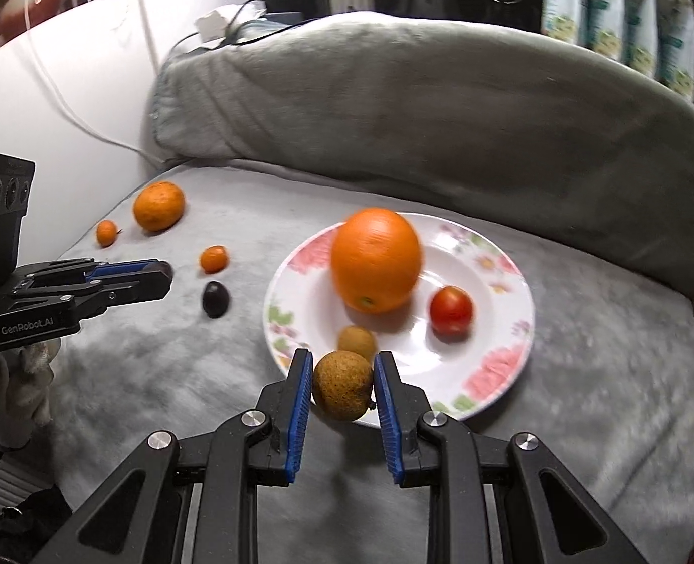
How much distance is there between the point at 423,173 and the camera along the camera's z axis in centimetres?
29.2

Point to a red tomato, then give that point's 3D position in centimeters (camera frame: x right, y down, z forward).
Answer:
(451, 310), at (6.6, 1.8, 18.8)

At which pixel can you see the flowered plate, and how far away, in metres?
[503,366], 0.155 metres

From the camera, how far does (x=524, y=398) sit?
0.162 m

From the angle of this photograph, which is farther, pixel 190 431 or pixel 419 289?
pixel 419 289

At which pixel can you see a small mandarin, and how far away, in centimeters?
(107,232), 33.3 centimeters

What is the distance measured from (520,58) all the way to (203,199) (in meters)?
0.402

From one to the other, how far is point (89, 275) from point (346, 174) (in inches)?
11.44

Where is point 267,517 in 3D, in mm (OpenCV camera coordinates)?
(-42, 128, 128)

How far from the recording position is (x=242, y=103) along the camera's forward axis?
1.100ft

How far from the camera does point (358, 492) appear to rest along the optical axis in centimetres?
13.6

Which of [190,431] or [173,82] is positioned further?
[173,82]

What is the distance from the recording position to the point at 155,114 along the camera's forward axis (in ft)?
1.279

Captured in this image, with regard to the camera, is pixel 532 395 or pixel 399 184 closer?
pixel 532 395

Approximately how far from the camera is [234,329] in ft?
0.740

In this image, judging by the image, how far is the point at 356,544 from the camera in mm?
115

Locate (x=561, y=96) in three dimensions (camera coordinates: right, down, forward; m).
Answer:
(0.177, -0.151, 0.173)

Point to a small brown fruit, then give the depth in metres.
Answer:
(341, 385), 0.116 metres

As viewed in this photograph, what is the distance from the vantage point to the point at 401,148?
0.281 metres

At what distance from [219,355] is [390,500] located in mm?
153

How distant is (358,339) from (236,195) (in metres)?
0.283
